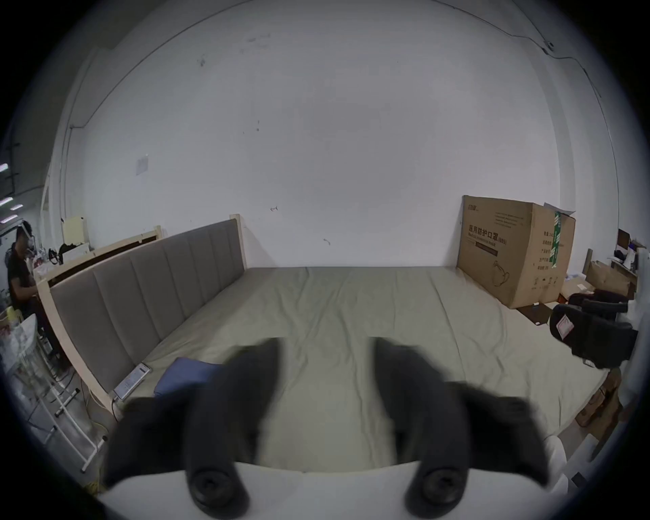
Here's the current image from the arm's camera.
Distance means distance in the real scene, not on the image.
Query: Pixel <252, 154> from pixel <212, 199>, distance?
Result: 43.4 centimetres.
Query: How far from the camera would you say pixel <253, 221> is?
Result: 122.2 centimetres.
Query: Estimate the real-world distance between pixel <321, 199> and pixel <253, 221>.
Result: 48.4 centimetres.
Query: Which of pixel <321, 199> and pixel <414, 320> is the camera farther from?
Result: Pixel <321, 199>.
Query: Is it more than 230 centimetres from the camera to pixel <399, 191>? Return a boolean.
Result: False
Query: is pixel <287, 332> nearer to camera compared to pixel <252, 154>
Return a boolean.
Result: True
